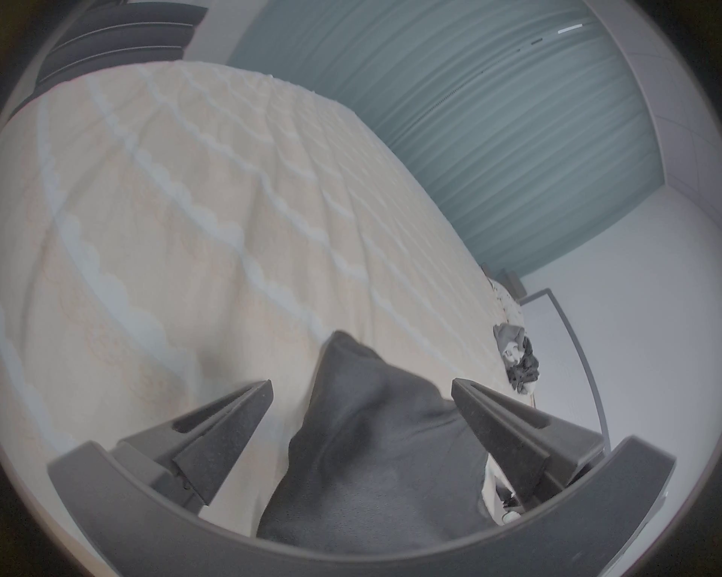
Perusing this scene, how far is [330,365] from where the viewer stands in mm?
124

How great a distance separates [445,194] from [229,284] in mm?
1629

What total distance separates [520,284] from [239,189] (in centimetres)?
216.1

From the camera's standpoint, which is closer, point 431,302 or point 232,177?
point 232,177

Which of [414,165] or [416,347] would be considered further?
[414,165]

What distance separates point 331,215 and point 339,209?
0.083ft

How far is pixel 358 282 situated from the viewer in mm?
202

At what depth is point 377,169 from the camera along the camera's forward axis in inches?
19.31

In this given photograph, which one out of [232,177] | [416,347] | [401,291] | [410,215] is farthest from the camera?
[410,215]

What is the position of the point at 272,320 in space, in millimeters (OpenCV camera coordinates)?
(-56, 21, 119)

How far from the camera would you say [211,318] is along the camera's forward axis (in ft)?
0.298

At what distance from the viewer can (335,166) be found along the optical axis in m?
0.296

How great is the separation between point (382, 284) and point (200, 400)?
20.5 cm

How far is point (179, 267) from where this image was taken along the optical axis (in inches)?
3.40

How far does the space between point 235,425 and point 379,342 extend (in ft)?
0.474

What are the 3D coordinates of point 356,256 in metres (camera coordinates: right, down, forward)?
(-0.003, -0.036, 0.220)

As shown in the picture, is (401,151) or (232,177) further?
(401,151)

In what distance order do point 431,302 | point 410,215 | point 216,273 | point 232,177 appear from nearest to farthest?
point 216,273
point 232,177
point 431,302
point 410,215

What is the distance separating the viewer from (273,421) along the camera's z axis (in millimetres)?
94

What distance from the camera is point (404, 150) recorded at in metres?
1.223

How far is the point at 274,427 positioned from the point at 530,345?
1.009 m

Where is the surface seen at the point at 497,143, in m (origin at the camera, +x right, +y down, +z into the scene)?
(0.975, -1.027, 0.998)

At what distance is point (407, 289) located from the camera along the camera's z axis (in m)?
0.280
